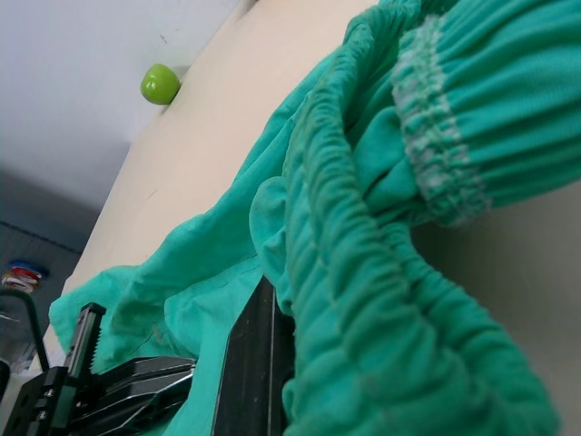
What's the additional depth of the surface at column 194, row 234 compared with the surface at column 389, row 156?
Approximately 7.3 centimeters.
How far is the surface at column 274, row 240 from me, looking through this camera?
I'd say 7.4 centimeters.
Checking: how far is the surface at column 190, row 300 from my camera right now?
Roughly 15.5 centimeters from the viewpoint.
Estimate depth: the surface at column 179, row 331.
Its depth is about 15.4 centimeters.
